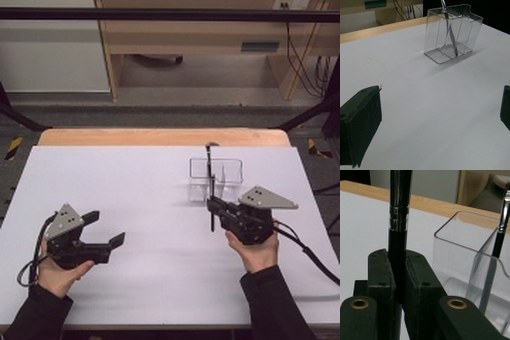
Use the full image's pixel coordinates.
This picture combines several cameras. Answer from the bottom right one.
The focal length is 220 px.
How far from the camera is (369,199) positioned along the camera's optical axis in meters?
0.51

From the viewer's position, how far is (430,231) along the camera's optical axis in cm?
41.0

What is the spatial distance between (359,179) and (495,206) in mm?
1013

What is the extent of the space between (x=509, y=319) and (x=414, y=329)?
0.565 ft

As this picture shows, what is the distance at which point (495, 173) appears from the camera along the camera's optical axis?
4.654 ft

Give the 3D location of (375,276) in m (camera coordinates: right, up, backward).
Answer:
(-0.018, -0.008, -0.078)

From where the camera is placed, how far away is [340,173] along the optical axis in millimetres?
1461

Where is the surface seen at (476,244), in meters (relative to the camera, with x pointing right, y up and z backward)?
(0.055, 0.012, -0.269)

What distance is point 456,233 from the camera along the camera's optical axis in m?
0.26

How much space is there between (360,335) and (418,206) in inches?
19.18

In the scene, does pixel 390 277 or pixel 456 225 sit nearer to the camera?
pixel 390 277

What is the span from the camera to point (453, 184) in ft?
5.03

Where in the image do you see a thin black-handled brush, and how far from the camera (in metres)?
(399,203), 0.077 metres

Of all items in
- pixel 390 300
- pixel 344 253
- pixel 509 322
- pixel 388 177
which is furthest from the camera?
pixel 388 177

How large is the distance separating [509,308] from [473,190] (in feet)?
5.36

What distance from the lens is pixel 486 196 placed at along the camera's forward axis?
1.92m

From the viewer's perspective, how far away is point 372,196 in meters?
0.57

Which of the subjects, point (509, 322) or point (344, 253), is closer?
point (509, 322)
